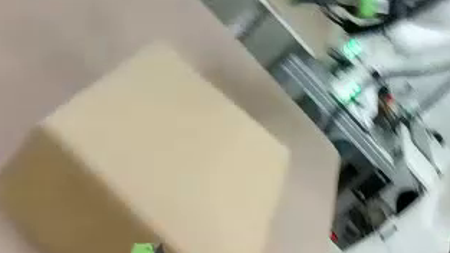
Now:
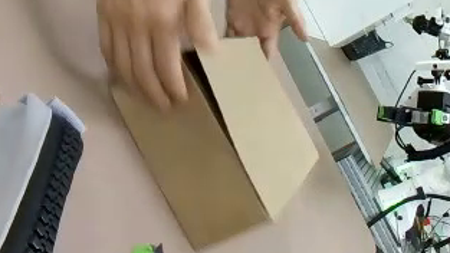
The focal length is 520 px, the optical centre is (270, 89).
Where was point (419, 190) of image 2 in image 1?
[374, 74]
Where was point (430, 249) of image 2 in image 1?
[400, 126]
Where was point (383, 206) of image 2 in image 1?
[340, 97]
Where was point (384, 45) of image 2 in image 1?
out of view
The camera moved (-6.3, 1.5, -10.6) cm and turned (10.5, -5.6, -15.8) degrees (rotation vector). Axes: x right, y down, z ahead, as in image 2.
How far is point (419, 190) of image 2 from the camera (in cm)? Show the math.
In image 1: (374, 74)
Lens distortion: too large to triangulate
Depth by eye ≈ 207.6 cm
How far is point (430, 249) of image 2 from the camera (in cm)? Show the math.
In image 1: (400, 126)
Lens distortion: too large to triangulate
Depth by eye ≈ 230.0 cm
